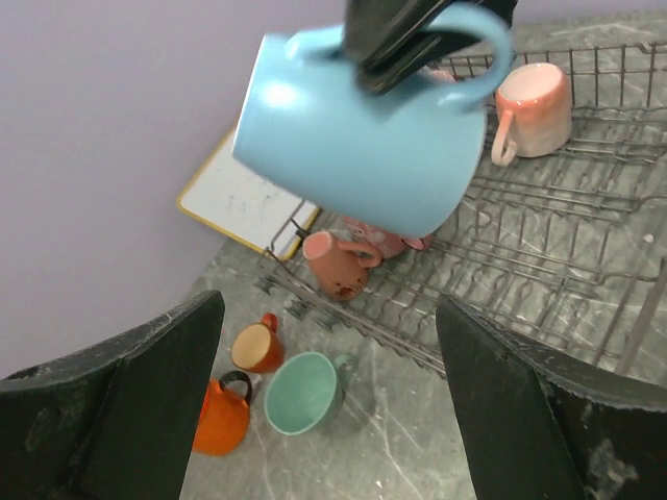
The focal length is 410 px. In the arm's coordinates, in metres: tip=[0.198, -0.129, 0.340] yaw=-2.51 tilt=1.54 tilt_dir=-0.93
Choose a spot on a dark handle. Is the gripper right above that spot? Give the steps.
Dark handle: at (237, 375)
Where the gripper would land: (497, 470)
Error right in the picture ≈ -0.273 m
Error up in the picture ≈ 0.115 m
Picture right, in the arm's axes = (cos(yaw), sin(yaw)) = (cos(-2.51), sin(-2.51)) = (-0.807, -0.590)
Picture up, in the arm's axes = (-sin(yaw), cos(yaw)) = (0.590, -0.807)
Move = error right × picture right + error up × picture up = -0.273 × (-0.807, -0.590) + 0.115 × (0.590, -0.807) = (0.288, 0.068) m
Target = tip + move = (0.198, -0.129) + (0.288, 0.068) = (0.486, -0.061) m
Length of the move = √(0.288² + 0.068²) = 0.296 m
Lined up (within 0.02 m)? 0.296 ≥ 0.02, so no
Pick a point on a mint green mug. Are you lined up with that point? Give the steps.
Mint green mug: at (304, 391)
Where the gripper would land: (497, 470)
Error right in the picture ≈ -0.203 m
Error up in the picture ≈ 0.102 m
Picture right, in the arm's axes = (cos(yaw), sin(yaw)) = (cos(-2.51), sin(-2.51)) = (-0.807, -0.590)
Picture up, in the arm's axes = (-sin(yaw), cos(yaw)) = (0.590, -0.807)
Move = error right × picture right + error up × picture up = -0.203 × (-0.807, -0.590) + 0.102 × (0.590, -0.807) = (0.224, 0.037) m
Target = tip + move = (0.198, -0.129) + (0.224, 0.037) = (0.422, -0.092) m
Length of the move = √(0.224² + 0.037²) = 0.227 m
Lined up (within 0.02 m)? 0.227 ≥ 0.02, so no
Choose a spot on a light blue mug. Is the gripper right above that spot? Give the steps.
Light blue mug: at (388, 160)
Where the gripper would land: (497, 470)
Error right in the picture ≈ 0.026 m (measured in the arm's xy plane; from this camera angle, the point appears left of the landing spot)
Error up in the picture ≈ 0.065 m
Picture right, in the arm's axes = (cos(yaw), sin(yaw)) = (cos(-2.51), sin(-2.51)) = (-0.807, -0.590)
Picture up, in the arm's axes = (-sin(yaw), cos(yaw)) = (0.590, -0.807)
Move = error right × picture right + error up × picture up = 0.026 × (-0.807, -0.590) + 0.065 × (0.590, -0.807) = (0.017, -0.068) m
Target = tip + move = (0.198, -0.129) + (0.017, -0.068) = (0.215, -0.197) m
Length of the move = √(0.017² + (-0.068)²) = 0.070 m
Lined up (within 0.02 m)? 0.070 ≥ 0.02, so no
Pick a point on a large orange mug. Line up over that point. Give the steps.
Large orange mug: at (225, 408)
Where the gripper would land: (497, 470)
Error right in the picture ≈ -0.291 m
Error up in the picture ≈ 0.080 m
Picture right, in the arm's axes = (cos(yaw), sin(yaw)) = (cos(-2.51), sin(-2.51)) = (-0.807, -0.590)
Picture up, in the arm's axes = (-sin(yaw), cos(yaw)) = (0.590, -0.807)
Move = error right × picture right + error up × picture up = -0.291 × (-0.807, -0.590) + 0.080 × (0.590, -0.807) = (0.282, 0.107) m
Target = tip + move = (0.198, -0.129) + (0.282, 0.107) = (0.480, -0.022) m
Length of the move = √(0.282² + 0.107²) = 0.302 m
Lined up before moving (within 0.02 m)? 0.302 ≥ 0.02, so no
